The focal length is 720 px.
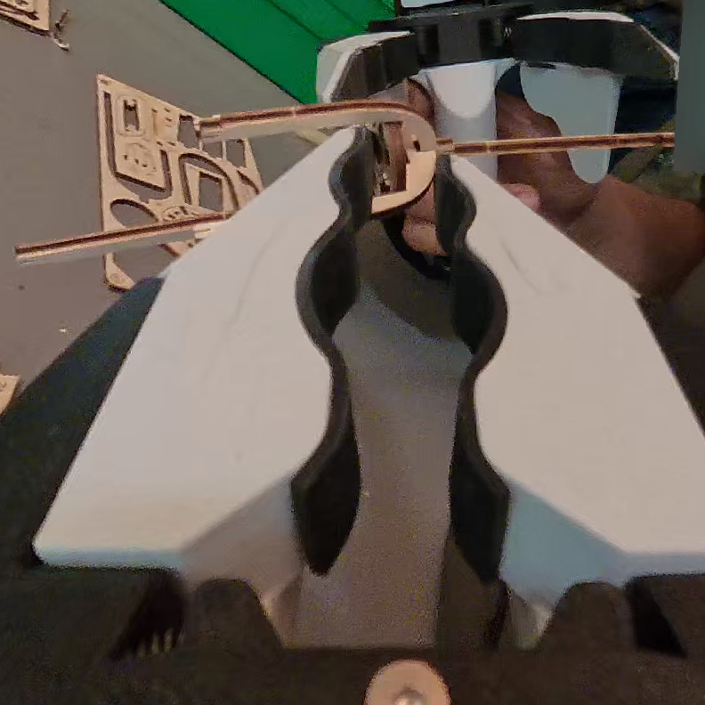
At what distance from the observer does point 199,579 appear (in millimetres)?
70

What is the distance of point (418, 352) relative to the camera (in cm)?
37.3

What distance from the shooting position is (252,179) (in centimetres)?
38.9

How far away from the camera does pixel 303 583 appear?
0.238 metres
